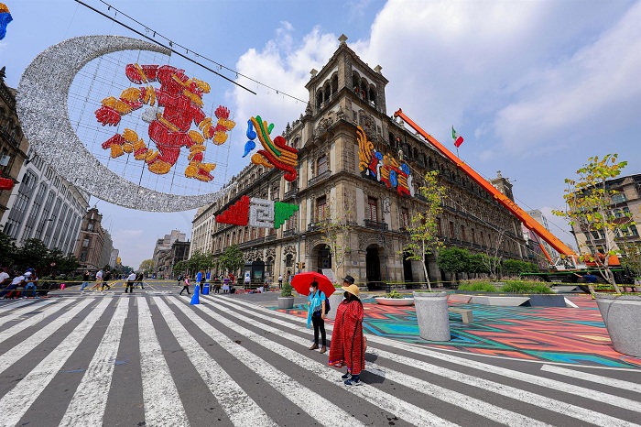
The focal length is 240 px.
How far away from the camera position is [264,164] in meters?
17.5

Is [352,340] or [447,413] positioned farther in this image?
[352,340]

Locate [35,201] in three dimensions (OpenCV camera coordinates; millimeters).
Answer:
(-38243, -1657, 32812)

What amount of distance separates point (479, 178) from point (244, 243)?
97.4ft

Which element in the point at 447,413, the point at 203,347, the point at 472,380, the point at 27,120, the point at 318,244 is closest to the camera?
the point at 447,413

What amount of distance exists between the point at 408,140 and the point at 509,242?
106 feet

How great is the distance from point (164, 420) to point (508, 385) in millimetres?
4531

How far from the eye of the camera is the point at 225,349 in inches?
212

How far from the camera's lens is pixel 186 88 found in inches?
412

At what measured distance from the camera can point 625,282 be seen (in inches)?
680

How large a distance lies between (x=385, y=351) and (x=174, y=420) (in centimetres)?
398

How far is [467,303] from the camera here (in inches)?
530

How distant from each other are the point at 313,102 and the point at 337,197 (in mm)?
14821

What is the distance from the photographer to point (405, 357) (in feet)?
15.8

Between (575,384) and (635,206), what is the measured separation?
172ft

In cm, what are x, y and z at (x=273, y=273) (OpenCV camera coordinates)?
(-542, 690, 2814)

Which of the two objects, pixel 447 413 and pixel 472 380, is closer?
pixel 447 413

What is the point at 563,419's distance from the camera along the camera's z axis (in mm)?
2676

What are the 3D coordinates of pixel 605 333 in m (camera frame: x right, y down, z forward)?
(7.59, 3.18, 6.52)

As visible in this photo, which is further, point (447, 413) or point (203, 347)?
point (203, 347)

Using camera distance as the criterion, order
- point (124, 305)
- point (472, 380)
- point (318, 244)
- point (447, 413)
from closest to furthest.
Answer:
point (447, 413)
point (472, 380)
point (124, 305)
point (318, 244)

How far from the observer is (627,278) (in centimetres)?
1720

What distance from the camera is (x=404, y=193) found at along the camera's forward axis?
27391mm
